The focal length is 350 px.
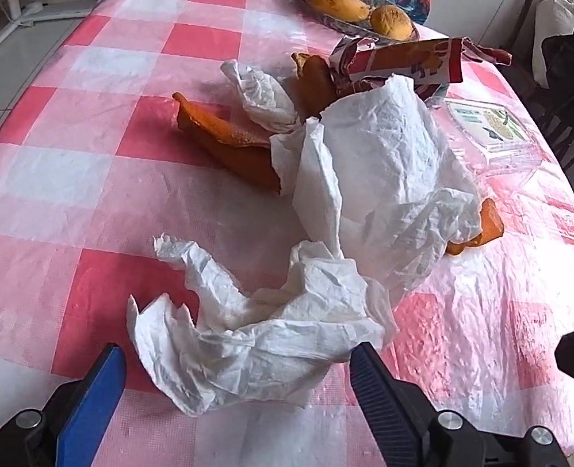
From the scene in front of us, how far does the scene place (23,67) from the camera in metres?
0.802

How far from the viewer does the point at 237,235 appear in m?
0.159

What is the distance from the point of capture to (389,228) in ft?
0.459

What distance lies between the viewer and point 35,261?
4.80 inches

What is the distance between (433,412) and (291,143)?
0.390 ft

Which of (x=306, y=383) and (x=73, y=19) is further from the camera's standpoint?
(x=73, y=19)

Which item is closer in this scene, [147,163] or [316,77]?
[147,163]

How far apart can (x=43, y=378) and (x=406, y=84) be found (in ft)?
0.622

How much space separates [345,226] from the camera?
146 mm

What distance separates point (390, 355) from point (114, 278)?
4.87 inches

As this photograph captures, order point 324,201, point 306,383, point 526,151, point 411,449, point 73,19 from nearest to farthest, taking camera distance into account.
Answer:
1. point 411,449
2. point 306,383
3. point 324,201
4. point 526,151
5. point 73,19

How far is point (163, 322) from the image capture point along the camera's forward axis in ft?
0.359

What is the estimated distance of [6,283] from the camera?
0.112 metres

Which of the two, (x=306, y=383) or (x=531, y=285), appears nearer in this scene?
(x=306, y=383)

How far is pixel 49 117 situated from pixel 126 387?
6.28 inches

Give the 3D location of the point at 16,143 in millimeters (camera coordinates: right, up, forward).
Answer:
(-146, 54, 149)

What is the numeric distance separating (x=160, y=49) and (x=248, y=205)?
15.5 cm

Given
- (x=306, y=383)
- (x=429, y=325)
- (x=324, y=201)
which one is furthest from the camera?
(x=429, y=325)

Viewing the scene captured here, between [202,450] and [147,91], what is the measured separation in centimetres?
19.8

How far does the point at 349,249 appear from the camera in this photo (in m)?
0.146

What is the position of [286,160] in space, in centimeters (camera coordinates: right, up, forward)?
(0.0, 3.2, 15.5)

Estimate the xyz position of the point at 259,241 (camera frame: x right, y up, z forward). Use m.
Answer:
(-0.013, -0.004, 0.160)

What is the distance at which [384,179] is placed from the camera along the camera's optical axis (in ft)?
0.459
